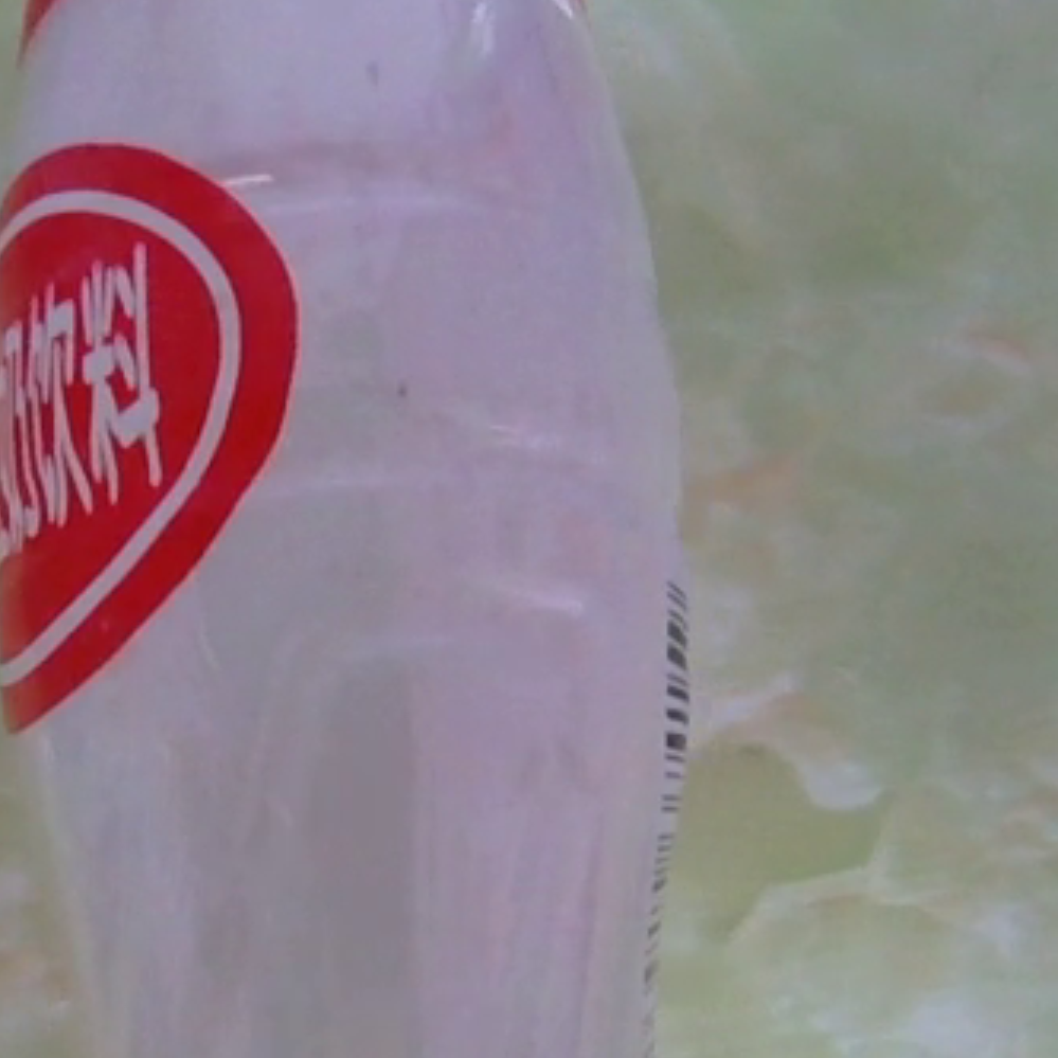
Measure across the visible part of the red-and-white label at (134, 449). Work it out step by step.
Real size ≈ 3.8 cm
Endpoints: (124, 642), (152, 151)
Size in pixels = √((152 - 124)² + (642 - 151)²) = 492 px
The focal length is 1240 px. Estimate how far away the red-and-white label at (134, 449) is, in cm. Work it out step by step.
Depth = focal length × real size / size in pixels = 1240 × 3.8 / 492 = 9.6 cm
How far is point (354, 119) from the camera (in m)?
0.093
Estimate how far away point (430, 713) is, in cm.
8.4
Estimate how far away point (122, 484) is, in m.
0.090
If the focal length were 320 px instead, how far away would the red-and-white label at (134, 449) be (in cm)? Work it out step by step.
Depth = focal length × real size / size in pixels = 320 × 3.8 / 492 = 2.5 cm
